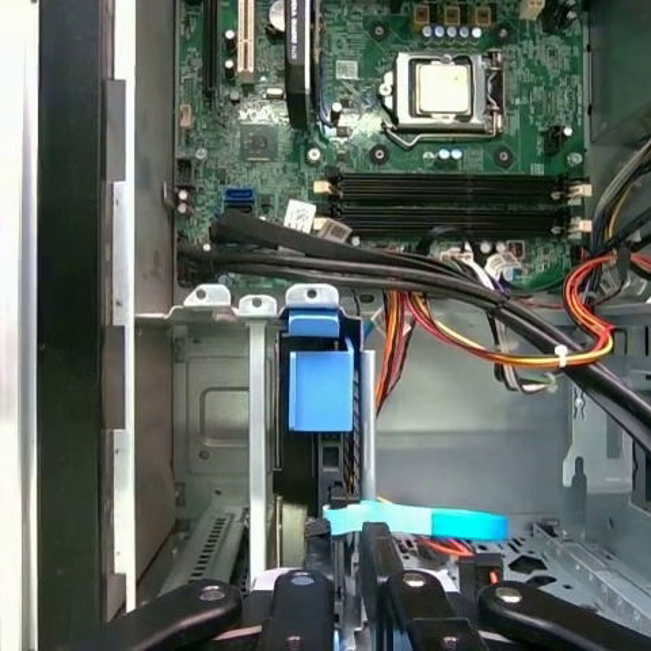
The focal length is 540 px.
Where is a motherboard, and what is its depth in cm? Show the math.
Location: (384, 122)
Edge pixels: (178, 143), (583, 143)
Apparent span = 583 − 178 = 405 px
Real span ≈ 24.5 cm
Depth = focal length × real span / apparent span = 540 × 24.5 / 405 = 32.7 cm
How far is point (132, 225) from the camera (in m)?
0.166
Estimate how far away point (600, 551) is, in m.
0.303
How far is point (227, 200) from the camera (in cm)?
31.0
